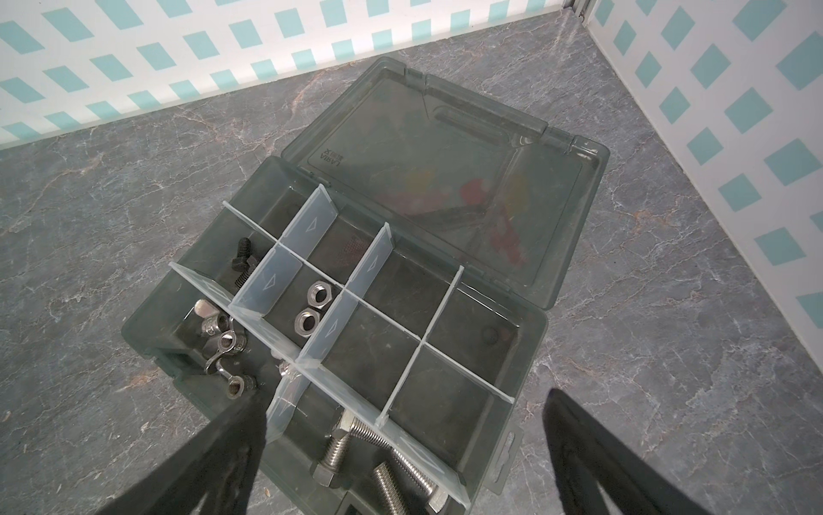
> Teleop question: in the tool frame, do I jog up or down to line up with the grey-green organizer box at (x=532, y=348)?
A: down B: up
A: down
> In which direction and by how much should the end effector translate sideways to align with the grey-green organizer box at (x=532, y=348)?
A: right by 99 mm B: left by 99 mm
A: right by 99 mm
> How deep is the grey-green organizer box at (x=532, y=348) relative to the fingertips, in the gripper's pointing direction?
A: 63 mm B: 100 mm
B: 100 mm
